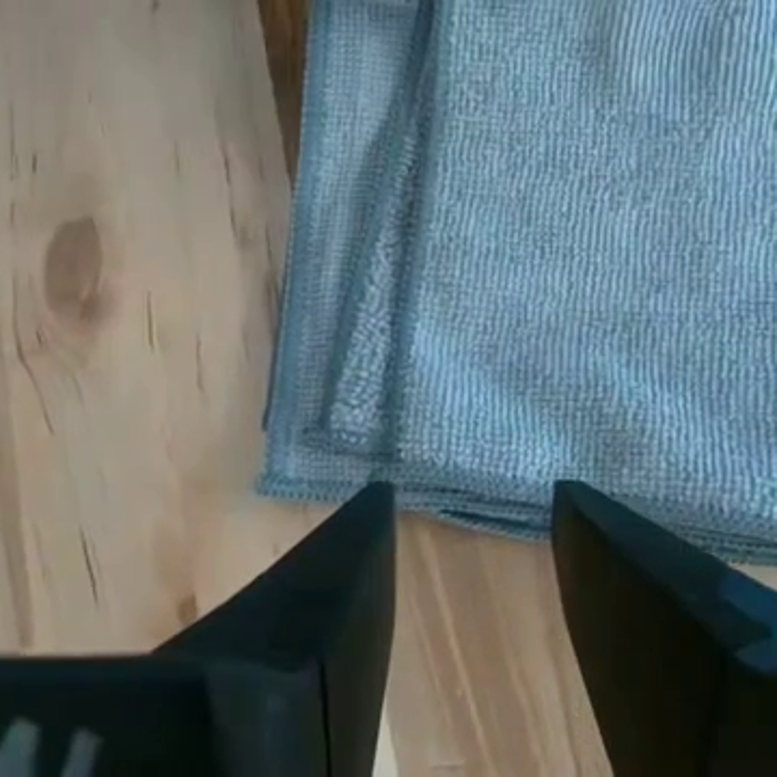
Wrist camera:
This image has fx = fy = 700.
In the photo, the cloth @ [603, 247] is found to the right of the gripper.
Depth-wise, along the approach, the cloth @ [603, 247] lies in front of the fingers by 8.5 centimeters.
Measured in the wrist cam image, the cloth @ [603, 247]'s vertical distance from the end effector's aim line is 2.7 centimeters up.
